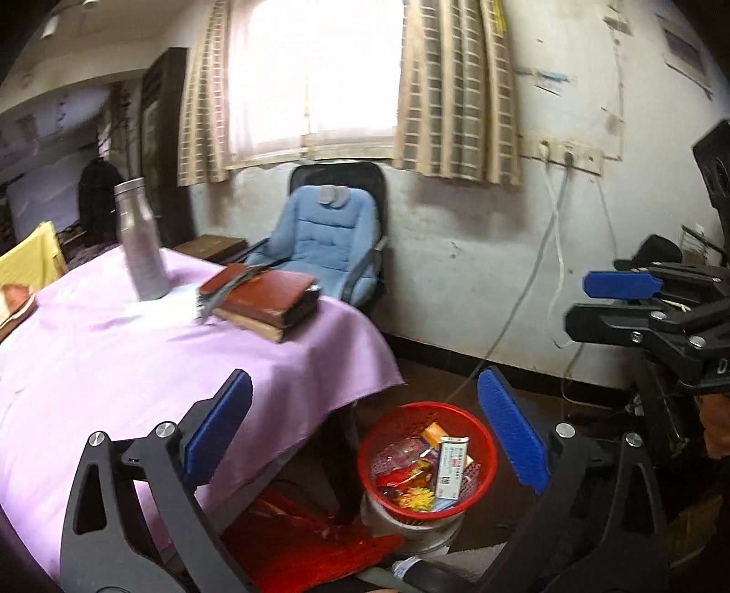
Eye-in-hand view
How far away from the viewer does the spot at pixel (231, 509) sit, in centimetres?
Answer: The range from the camera to the spot at pixel (231, 509) is 18.7 cm.
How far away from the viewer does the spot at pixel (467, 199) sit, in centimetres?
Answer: The range from the camera to the spot at pixel (467, 199) is 89.9 cm.
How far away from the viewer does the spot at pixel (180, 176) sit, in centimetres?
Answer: The range from the camera to the spot at pixel (180, 176) is 123.0 cm.
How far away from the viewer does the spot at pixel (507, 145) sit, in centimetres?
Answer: The range from the camera to the spot at pixel (507, 145) is 63.6 cm.
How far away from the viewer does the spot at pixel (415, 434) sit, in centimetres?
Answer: The range from the camera to the spot at pixel (415, 434) is 45.3 cm.
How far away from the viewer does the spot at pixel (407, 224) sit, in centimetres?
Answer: The range from the camera to the spot at pixel (407, 224) is 104.8 cm.
